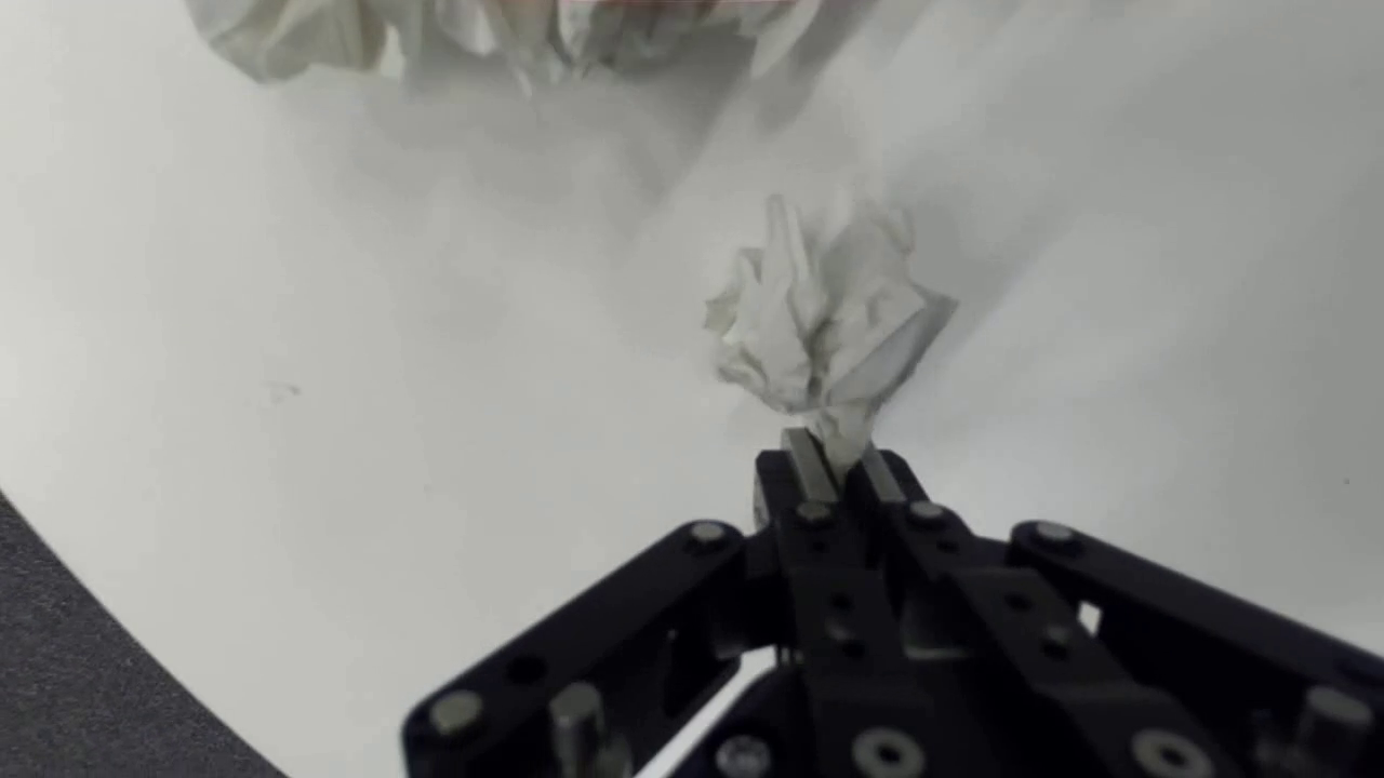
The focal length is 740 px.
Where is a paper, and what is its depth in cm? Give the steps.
Position in the image: (824, 320)
Opposite edges: (765, 403), (890, 211)
Apparent size = √((890 - 765)² + (403 - 211)²) = 229 px
Actual size ≈ 4.7 cm
Depth = focal length · actual size / apparent size = 740 · 4.7 / 229 = 15.2 cm
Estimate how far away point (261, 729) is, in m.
0.247
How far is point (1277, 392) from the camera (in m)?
0.190
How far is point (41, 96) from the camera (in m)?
0.141
